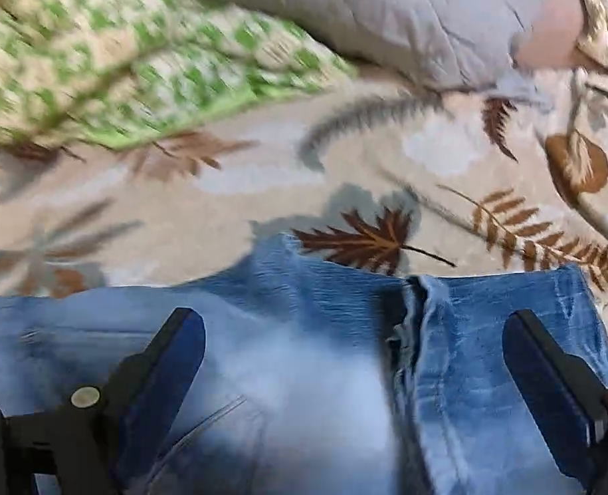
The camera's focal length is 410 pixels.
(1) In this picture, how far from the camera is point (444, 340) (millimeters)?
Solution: 218
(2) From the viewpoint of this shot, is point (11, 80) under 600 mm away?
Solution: yes
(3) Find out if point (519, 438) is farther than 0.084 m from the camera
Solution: yes
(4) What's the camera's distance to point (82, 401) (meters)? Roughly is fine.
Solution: 0.07
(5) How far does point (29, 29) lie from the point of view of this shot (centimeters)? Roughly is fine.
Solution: 36
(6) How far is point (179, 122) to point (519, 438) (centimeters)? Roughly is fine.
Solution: 41
